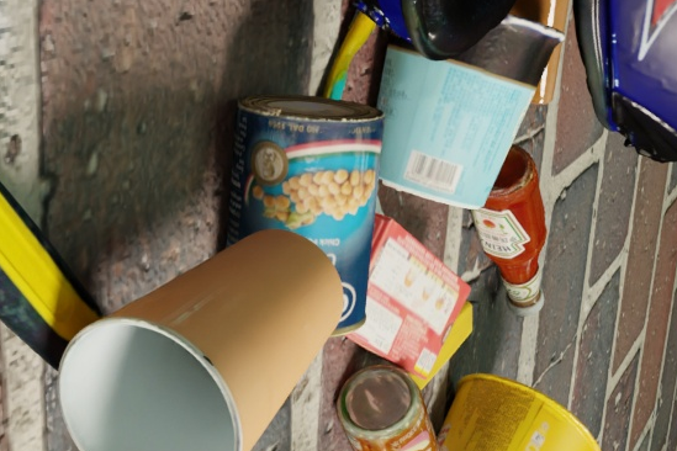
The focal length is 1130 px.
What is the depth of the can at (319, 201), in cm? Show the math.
Opposite edges: (360, 104), (335, 336)
Actual span ≈ 11.7 cm
Span in pixels = √((360 − 335)² + (336 − 104)²) = 233 px
Depth = focal length × actual span / span in pixels = 1130 × 11.7 / 233 = 56.7 cm
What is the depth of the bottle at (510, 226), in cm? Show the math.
Opposite edges: (511, 148), (536, 306)
Actual span ≈ 13.7 cm
Span in pixels = √((536 − 511)² + (306 − 148)²) = 160 px
Depth = focal length × actual span / span in pixels = 1130 × 13.7 / 160 = 96.8 cm
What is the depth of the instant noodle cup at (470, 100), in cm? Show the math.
Opposite edges: (481, 39), (481, 208)
Actual span ≈ 10.6 cm
Span in pixels = 208 − 39 = 169 px
Depth = focal length × actual span / span in pixels = 1130 × 10.6 / 169 = 70.9 cm
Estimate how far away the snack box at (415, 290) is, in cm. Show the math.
Opposite edges: (373, 231), (469, 293)
Actual span ≈ 7.6 cm
Span in pixels = √((469 − 373)² + (293 − 231)²) = 114 px
Depth = focal length × actual span / span in pixels = 1130 × 7.6 / 114 = 75.3 cm
